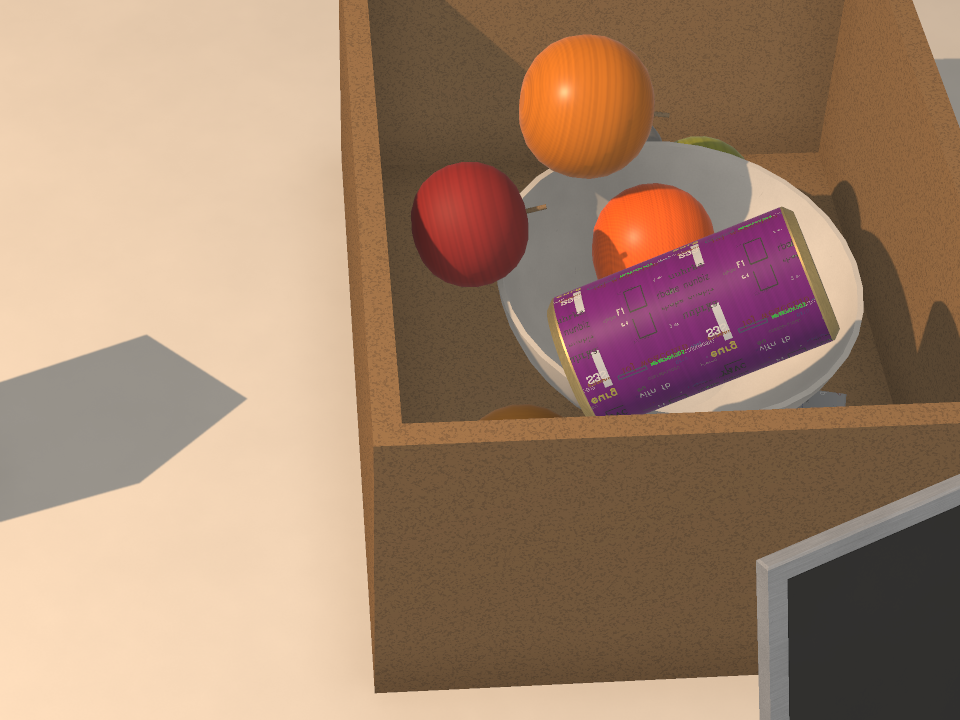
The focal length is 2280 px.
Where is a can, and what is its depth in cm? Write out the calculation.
Pixel: (692, 318)
Edge pixels: (564, 370), (816, 269)
Size in pixels = √((816 - 564)² + (370 - 269)²) = 271 px
Physical size ≈ 12.2 cm
Depth = focal length · physical size / size in pixels = 2280 · 12.2 / 271 = 102.6 cm
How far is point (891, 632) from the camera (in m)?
0.925
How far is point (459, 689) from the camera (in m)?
1.083
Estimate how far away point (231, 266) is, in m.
1.292
